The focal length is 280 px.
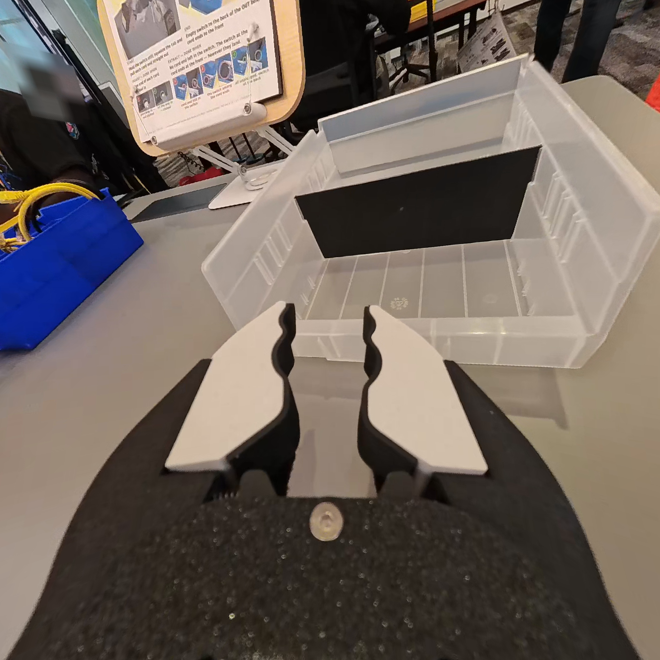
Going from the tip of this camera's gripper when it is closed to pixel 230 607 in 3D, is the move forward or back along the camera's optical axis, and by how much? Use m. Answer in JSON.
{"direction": "back", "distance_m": 0.103}

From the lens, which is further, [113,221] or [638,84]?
[638,84]

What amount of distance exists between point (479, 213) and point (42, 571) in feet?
1.366

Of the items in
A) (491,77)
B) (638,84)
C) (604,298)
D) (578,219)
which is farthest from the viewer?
(638,84)

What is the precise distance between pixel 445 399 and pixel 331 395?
0.134 meters

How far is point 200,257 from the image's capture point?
43.0 centimetres

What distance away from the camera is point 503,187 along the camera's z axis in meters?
0.218

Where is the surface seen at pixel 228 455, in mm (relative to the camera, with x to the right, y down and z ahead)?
(-23, 29, 63)

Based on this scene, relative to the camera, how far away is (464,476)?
2.38 inches

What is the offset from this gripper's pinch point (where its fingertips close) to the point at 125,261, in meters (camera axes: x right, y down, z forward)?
(-0.378, -0.116, 0.371)

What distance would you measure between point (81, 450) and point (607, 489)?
1.209 ft

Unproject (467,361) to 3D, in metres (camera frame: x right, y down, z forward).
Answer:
(0.080, 0.018, 0.161)

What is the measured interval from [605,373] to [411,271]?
0.154m

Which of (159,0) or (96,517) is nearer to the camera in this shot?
(96,517)

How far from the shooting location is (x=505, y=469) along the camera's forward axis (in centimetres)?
6.2

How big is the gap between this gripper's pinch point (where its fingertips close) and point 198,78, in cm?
47.4

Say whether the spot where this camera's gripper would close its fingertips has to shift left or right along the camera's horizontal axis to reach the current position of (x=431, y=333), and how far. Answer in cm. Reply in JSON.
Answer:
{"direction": "right", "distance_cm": 5.6}

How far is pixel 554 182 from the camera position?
0.563ft

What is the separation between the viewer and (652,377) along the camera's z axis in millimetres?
152

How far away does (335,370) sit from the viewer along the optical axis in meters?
0.219

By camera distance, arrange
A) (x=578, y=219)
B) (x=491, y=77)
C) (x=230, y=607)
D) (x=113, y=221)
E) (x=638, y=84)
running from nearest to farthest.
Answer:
(x=230, y=607)
(x=578, y=219)
(x=491, y=77)
(x=113, y=221)
(x=638, y=84)

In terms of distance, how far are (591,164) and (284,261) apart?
0.203 m

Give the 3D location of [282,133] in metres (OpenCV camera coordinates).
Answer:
(-0.475, -1.956, 2.762)

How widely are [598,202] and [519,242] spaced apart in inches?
4.30

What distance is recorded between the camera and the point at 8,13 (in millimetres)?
3780

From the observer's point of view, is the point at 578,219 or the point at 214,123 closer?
the point at 578,219

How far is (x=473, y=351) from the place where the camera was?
0.503 feet
